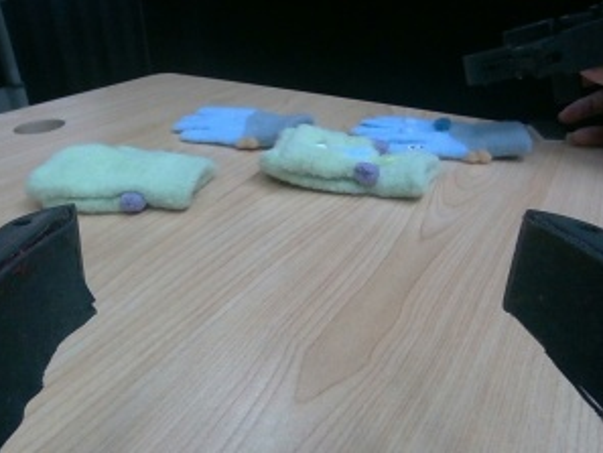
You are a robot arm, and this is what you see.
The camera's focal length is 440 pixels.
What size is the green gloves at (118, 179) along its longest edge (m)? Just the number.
0.118
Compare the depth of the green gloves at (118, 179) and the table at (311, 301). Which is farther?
green gloves
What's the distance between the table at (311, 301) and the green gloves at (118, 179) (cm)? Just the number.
15.1
